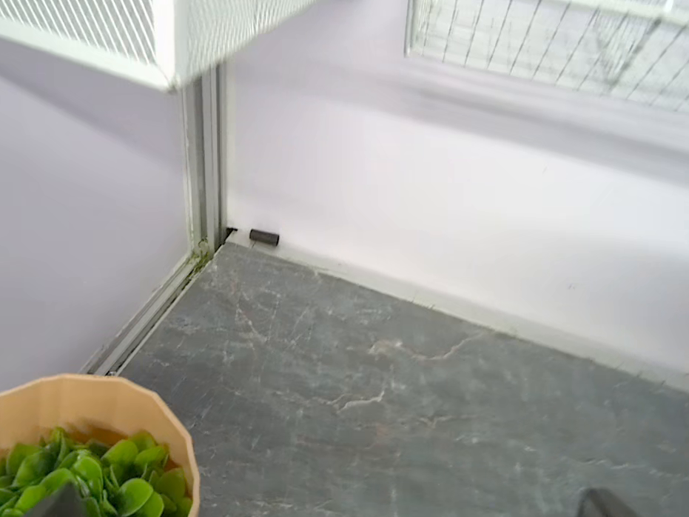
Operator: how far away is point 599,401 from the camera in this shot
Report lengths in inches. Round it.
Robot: Around 19 inches.
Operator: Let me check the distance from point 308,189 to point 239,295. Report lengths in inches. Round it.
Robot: Somewhere around 5 inches.
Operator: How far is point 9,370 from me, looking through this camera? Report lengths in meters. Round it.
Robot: It's about 0.35 meters away.
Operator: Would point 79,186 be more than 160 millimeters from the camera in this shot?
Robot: Yes.
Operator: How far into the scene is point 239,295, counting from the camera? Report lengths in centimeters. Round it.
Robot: Depth: 50 centimeters.
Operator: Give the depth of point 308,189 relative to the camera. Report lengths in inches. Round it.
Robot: Maybe 22 inches.
